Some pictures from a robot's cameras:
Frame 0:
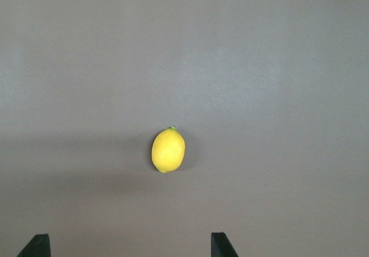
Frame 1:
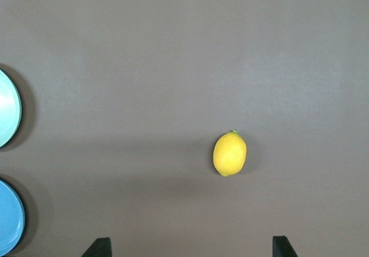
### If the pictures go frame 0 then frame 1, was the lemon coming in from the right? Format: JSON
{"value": "no"}

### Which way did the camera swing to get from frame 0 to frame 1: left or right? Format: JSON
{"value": "left"}

